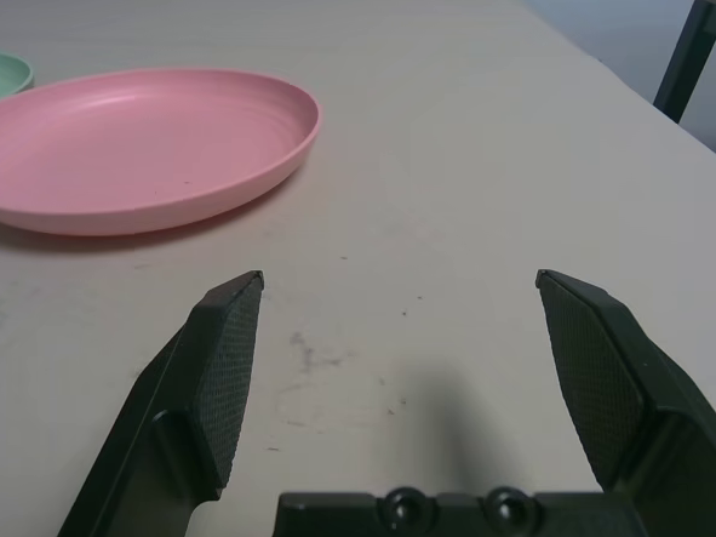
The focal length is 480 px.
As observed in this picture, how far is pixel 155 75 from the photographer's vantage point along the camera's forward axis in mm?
328

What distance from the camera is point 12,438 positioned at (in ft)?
0.453

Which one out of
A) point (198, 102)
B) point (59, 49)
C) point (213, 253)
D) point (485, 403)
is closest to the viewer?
point (485, 403)

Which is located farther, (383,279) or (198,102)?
(198,102)

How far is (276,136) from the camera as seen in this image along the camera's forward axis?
286mm

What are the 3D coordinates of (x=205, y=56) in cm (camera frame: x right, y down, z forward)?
(-13.9, -19.3, 42.9)

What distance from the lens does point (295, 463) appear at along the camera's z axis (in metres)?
0.136

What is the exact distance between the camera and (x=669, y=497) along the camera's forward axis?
0.075 m

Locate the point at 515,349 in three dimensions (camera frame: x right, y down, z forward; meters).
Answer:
(0.056, 0.029, 0.169)

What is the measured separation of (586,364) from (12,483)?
0.147m

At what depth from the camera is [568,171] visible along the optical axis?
277 millimetres

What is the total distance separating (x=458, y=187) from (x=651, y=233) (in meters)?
0.096

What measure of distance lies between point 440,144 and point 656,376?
0.786 ft

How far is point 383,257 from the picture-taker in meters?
0.207

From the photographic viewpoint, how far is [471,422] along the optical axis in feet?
0.483

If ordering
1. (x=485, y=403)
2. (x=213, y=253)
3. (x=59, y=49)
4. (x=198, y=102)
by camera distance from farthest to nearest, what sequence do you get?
(x=59, y=49)
(x=198, y=102)
(x=213, y=253)
(x=485, y=403)

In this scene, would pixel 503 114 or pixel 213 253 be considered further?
pixel 503 114

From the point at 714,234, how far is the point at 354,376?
0.194 meters

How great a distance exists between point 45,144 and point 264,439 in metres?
0.240

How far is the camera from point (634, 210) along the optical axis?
0.801ft

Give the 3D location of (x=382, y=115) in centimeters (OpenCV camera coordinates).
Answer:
(1.7, -10.6, 32.9)

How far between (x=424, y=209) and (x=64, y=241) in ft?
0.554

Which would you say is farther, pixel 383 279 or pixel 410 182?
pixel 410 182
